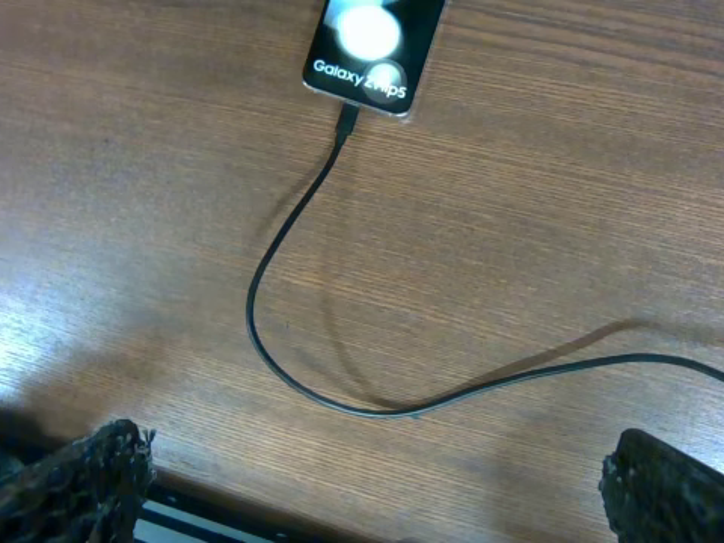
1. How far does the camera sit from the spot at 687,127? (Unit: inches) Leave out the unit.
10.9
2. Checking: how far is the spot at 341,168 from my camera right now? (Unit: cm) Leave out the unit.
31.6
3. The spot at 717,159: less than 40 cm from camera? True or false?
true
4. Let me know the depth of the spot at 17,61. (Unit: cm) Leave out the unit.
37.0
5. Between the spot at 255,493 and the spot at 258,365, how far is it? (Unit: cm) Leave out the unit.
8.2
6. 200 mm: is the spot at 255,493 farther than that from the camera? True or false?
true
